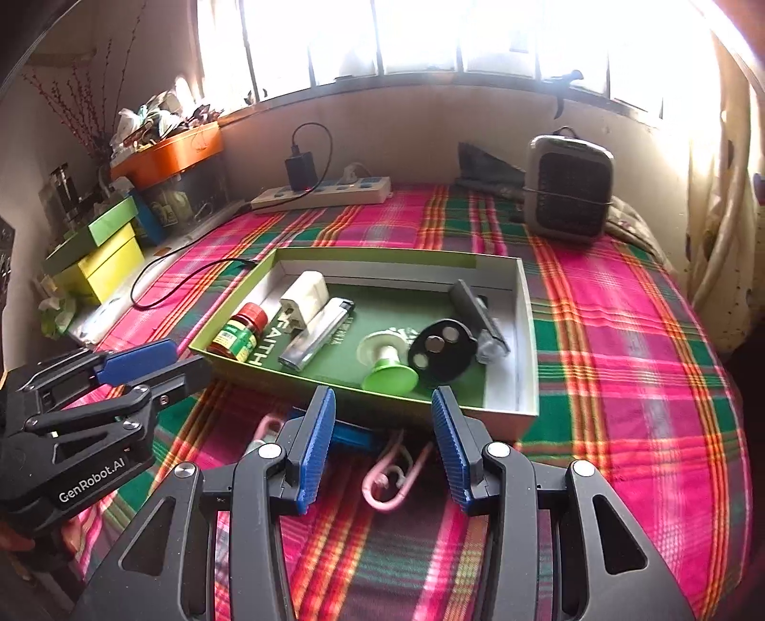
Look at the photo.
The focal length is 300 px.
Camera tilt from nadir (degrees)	49
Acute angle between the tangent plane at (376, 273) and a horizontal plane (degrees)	74
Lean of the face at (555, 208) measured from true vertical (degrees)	4
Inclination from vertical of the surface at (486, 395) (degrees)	89
